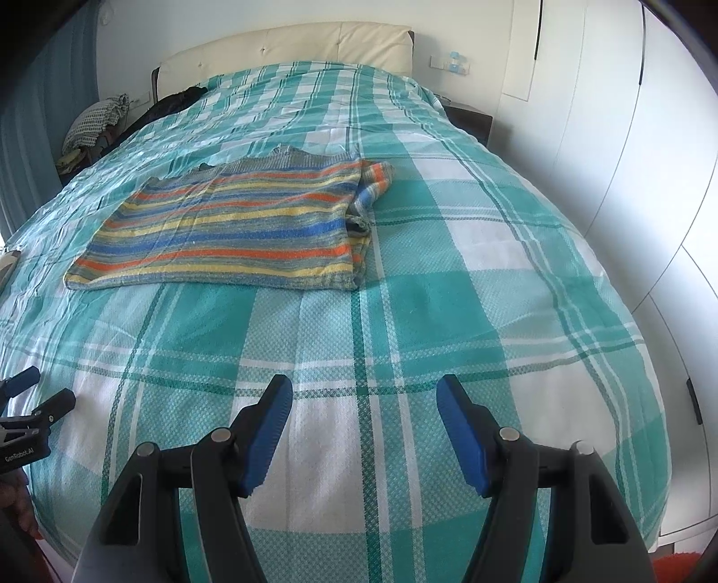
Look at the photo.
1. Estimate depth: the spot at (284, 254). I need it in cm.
23.3cm
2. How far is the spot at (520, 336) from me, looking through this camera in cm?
17.5cm
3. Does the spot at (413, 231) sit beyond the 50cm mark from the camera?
No
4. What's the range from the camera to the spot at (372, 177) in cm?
31.0cm
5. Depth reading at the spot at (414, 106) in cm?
83.0cm
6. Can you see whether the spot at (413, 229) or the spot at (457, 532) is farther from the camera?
The spot at (413, 229)
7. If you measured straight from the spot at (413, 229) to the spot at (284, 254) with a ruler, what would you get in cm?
12.6cm
